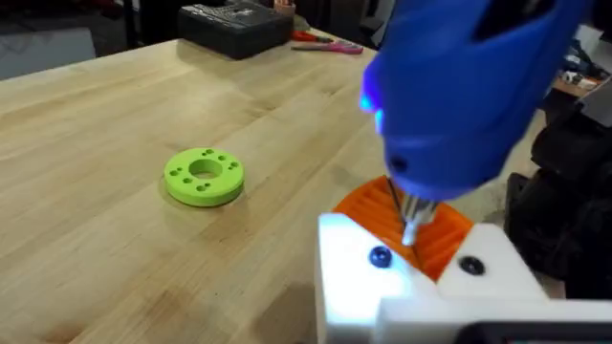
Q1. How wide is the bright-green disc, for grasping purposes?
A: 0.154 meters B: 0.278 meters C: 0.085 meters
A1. C: 0.085 meters

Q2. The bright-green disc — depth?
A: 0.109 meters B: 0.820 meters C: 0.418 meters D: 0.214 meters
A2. C: 0.418 meters

